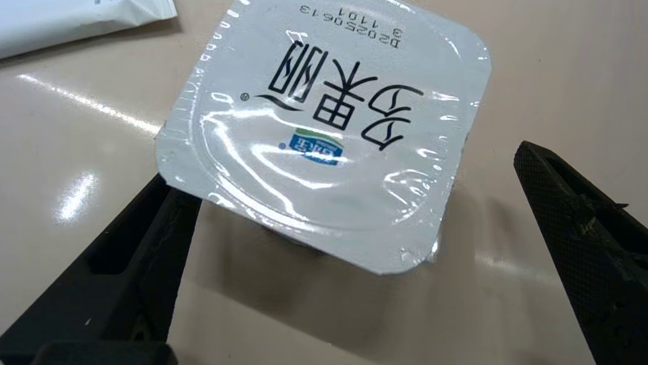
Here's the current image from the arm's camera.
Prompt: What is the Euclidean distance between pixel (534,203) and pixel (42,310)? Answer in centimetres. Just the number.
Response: 12.1

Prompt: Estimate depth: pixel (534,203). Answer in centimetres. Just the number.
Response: 11.5

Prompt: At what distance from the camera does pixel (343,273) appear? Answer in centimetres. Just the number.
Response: 13.3

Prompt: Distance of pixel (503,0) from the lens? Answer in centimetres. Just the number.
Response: 17.4

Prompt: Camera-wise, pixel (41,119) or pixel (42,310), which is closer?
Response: pixel (42,310)

